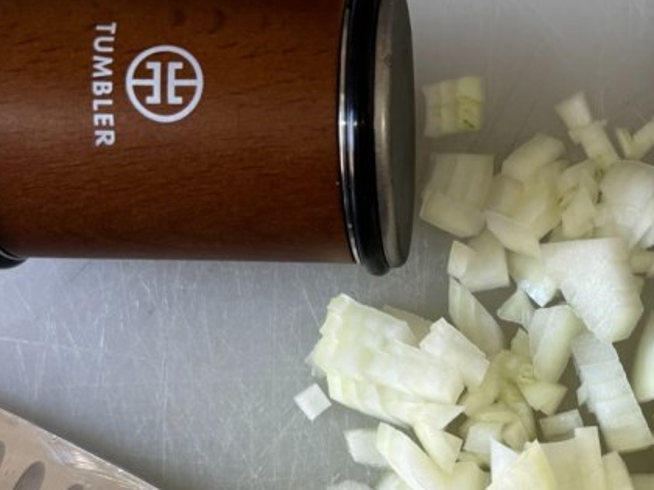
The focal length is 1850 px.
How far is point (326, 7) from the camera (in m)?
0.414
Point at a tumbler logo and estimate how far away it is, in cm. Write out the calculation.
Location: (164, 83)
Edges: (128, 70), (201, 97)
Size in the image = √((201 - 128)² + (97 - 70)²) = 78 px
Physical size ≈ 1.7 cm
Distance = focal length × physical size / size in the image = 1850 × 1.7 / 78 = 40.3 cm
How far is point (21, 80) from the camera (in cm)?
40.6
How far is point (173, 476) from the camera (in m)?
0.460
